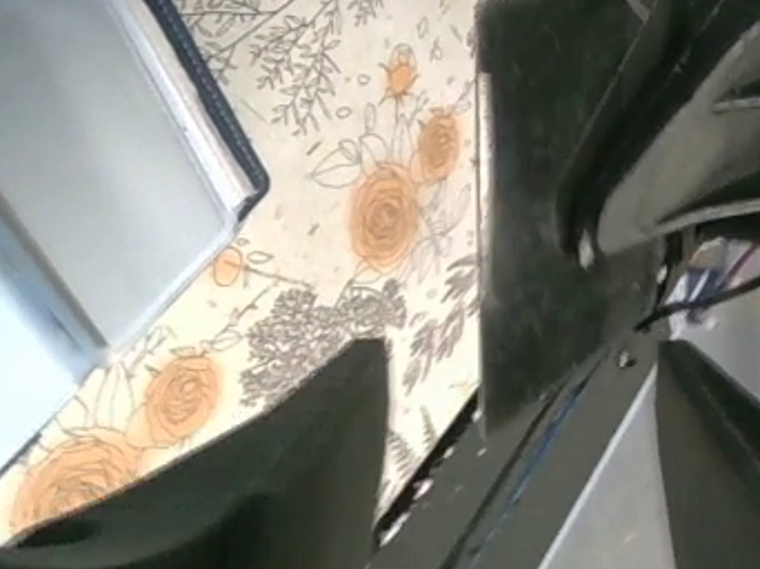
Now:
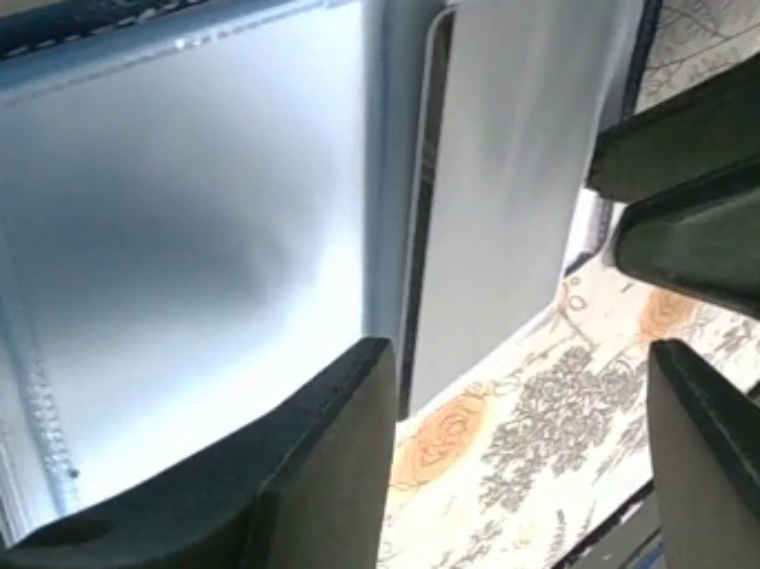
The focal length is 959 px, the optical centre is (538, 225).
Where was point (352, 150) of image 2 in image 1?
out of view
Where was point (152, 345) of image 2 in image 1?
out of view
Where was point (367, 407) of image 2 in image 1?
on the gripper
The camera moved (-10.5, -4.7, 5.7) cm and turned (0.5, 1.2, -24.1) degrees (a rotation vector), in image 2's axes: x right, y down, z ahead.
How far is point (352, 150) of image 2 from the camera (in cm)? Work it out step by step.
Match in image 1: out of view, so can't triangulate
Depth by eye ≈ 15.0 cm
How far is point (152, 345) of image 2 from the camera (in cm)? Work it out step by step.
Match in image 1: out of view, so can't triangulate
Depth by eye ≈ 13.5 cm
